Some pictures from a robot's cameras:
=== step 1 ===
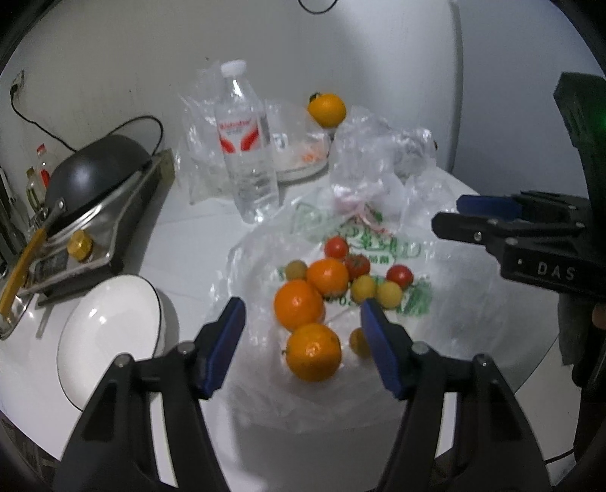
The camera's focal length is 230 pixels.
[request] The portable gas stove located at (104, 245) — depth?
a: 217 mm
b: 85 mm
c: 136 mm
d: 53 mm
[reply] a
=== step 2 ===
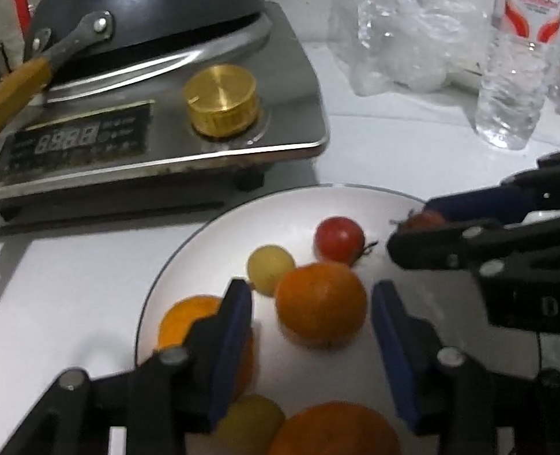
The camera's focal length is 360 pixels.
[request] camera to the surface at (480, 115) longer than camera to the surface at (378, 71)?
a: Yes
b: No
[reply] b
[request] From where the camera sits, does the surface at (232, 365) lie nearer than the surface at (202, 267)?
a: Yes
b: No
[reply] a
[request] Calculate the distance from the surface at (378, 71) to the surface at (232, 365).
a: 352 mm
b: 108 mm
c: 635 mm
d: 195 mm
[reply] a
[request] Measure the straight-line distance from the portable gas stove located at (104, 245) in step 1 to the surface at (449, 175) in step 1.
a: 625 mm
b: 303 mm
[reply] a
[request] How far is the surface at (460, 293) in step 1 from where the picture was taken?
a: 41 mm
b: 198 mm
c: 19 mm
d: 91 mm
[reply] b
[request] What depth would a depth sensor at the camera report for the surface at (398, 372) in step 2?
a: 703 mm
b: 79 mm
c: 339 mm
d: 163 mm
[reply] b
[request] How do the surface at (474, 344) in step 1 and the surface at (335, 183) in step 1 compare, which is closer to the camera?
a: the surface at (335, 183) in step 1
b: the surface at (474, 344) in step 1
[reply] b
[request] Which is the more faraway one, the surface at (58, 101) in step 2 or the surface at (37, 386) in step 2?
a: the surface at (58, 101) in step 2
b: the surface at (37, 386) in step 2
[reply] a
